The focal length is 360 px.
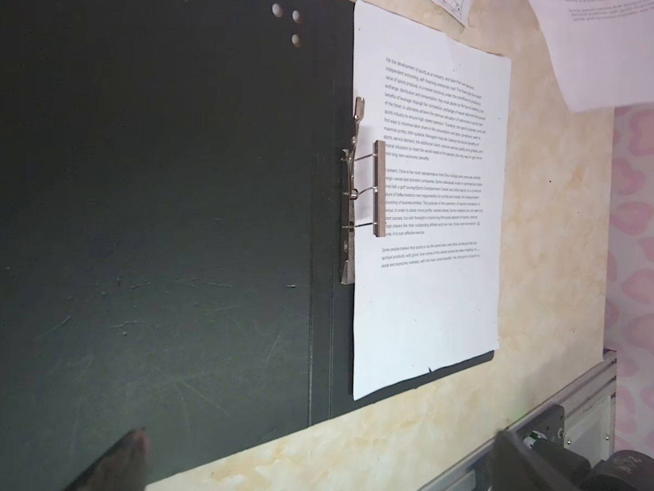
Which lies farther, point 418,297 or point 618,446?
point 618,446

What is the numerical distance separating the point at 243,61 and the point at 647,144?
67.0 cm

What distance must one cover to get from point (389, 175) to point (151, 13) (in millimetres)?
199

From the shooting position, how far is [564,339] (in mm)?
533

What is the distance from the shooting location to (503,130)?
1.326 feet

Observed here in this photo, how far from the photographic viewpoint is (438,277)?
35.6 centimetres

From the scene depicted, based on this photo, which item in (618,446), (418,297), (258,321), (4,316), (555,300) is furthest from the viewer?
(618,446)

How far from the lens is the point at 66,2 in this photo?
178mm

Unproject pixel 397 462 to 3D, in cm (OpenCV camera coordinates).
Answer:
(6.7, 19.2, 34.4)

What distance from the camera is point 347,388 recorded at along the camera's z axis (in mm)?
301

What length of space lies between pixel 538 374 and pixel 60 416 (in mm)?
531

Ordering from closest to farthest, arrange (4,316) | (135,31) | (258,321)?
(4,316)
(135,31)
(258,321)

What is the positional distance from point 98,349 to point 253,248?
0.10m

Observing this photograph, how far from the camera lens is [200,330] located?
0.23 m

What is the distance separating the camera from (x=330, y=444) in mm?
296

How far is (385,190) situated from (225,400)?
0.643 feet

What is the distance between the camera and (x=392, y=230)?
1.039 feet

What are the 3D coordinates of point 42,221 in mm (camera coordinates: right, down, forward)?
(-143, -11, 178)

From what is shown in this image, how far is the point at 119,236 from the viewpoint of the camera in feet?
0.65

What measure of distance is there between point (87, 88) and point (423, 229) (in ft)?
0.89

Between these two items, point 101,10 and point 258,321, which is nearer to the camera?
point 101,10

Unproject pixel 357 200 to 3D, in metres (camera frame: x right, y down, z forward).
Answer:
(0.024, -0.033, 0.291)

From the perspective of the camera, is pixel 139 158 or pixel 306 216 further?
pixel 306 216
